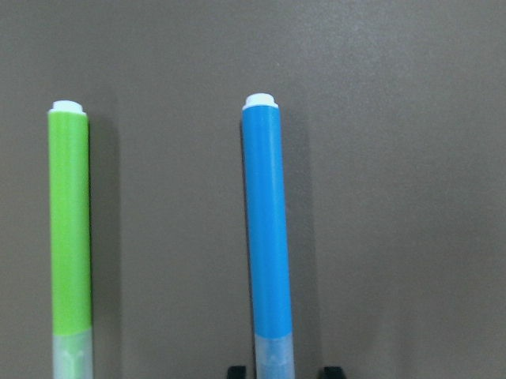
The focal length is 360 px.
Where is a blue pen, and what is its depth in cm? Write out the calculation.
Pixel: (261, 110)
Edge pixels: (249, 237), (286, 235)
Size in the image = √((286 − 249)² + (237 − 235)²) = 37 px
Real size ≈ 1.5 cm
Depth = focal length × real size / size in the image = 360 × 1.5 / 37 = 14.6 cm
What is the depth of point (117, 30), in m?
0.160
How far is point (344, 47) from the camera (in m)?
0.154
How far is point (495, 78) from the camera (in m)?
0.150
